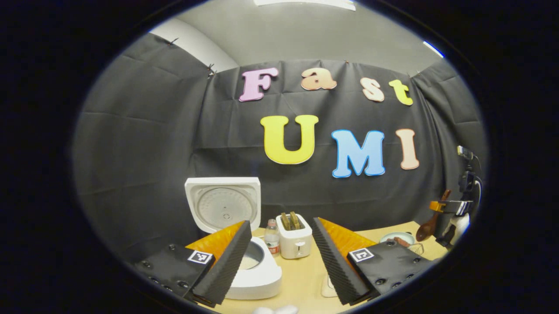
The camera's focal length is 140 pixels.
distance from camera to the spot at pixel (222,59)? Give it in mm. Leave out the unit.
1823
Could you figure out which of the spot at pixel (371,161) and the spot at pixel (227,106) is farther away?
spot at pixel (227,106)
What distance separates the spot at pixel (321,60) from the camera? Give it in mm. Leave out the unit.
844
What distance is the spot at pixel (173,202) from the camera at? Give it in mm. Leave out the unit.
673
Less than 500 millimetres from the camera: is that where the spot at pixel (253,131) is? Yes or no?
no
